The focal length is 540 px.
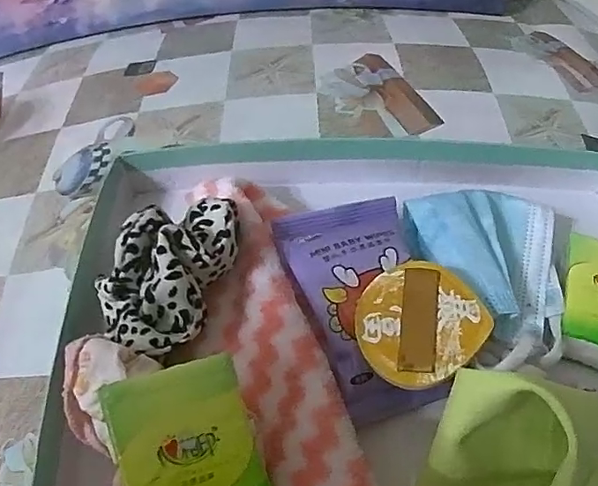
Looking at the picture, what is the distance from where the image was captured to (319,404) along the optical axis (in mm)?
202

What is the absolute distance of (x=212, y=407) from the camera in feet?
0.564

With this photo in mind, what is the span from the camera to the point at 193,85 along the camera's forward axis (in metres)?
0.390

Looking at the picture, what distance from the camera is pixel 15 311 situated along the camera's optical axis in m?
0.273

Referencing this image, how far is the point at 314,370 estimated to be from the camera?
21.1 cm

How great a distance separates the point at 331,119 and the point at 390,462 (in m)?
0.225

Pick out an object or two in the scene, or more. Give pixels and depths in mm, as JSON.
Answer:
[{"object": "purple pouch", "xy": [346, 267], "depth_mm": 239}, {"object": "round yellow packet", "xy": [425, 325], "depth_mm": 201}, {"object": "leopard-print scrunchie", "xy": [165, 272], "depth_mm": 213}, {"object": "lime cloth", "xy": [513, 452], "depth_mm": 158}, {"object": "pink-and-white zigzag cloth", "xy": [310, 435], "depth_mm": 195}]

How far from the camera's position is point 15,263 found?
296 mm

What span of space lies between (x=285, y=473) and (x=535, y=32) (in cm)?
44.0

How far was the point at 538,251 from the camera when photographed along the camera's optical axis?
0.249 m

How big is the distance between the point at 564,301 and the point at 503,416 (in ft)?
0.334

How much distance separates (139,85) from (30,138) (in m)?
0.092

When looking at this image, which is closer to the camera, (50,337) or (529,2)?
(50,337)

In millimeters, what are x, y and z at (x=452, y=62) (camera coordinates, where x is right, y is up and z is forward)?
(116, 144, 394)

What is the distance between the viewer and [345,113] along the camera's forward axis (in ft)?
1.164

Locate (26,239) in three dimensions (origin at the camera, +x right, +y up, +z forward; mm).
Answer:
(-168, 9, 308)

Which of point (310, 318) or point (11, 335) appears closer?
point (310, 318)
